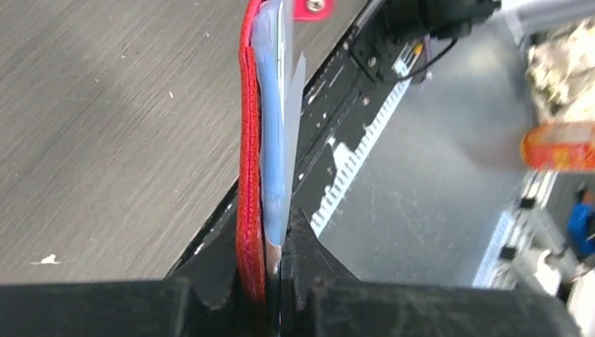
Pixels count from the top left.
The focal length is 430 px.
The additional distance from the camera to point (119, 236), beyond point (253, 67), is 285 mm.
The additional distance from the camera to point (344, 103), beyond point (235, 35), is 98 mm.
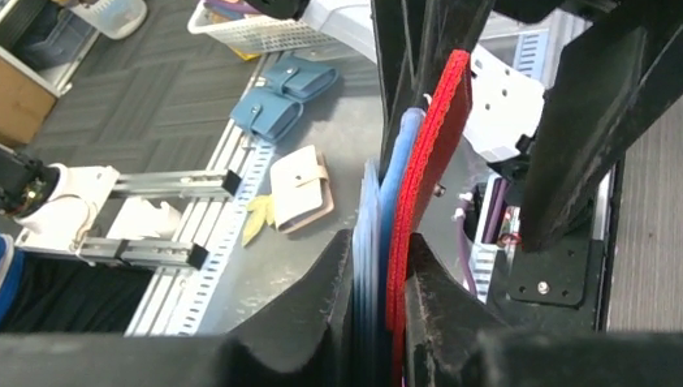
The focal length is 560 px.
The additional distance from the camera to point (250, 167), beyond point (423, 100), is 689 mm.
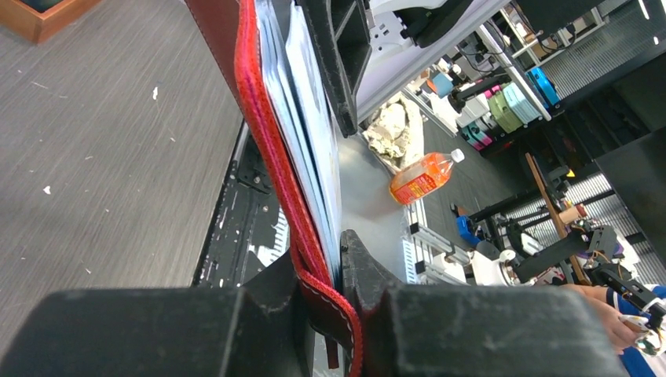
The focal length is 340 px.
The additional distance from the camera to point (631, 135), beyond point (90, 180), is 3610 mm.
